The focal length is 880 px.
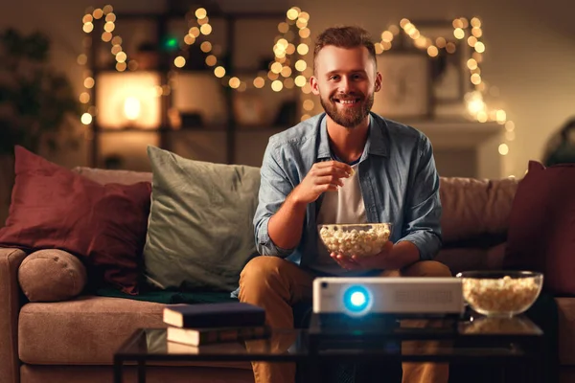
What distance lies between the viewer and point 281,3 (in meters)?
6.69

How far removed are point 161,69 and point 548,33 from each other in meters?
2.94

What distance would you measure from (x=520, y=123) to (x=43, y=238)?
4.60 m

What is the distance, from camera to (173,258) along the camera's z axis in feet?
9.91

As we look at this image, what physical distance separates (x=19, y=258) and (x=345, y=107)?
1.15m

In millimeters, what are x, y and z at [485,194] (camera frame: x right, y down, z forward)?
(735, 12, 3277)

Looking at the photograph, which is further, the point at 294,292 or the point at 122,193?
the point at 122,193

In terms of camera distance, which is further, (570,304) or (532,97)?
(532,97)

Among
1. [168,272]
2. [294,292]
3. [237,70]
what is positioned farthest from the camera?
[237,70]

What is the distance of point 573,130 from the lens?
6.55 meters

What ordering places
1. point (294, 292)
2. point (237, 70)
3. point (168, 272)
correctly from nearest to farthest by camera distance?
point (294, 292) → point (168, 272) → point (237, 70)

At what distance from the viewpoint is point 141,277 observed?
3027 millimetres

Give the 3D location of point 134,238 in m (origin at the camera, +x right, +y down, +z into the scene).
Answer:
(-0.53, 0.17, 3.07)

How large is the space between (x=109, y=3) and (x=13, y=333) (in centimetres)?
441

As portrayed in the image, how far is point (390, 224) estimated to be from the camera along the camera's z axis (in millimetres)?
2199

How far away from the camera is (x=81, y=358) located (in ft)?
8.78

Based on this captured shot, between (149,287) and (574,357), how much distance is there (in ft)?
4.55

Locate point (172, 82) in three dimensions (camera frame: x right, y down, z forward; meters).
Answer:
(-0.86, -0.81, 6.61)

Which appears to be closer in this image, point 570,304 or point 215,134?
point 570,304

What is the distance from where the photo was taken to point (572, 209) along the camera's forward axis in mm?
2943

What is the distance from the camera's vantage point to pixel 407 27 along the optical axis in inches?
262

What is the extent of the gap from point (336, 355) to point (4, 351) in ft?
4.49

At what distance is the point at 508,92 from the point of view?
671 centimetres
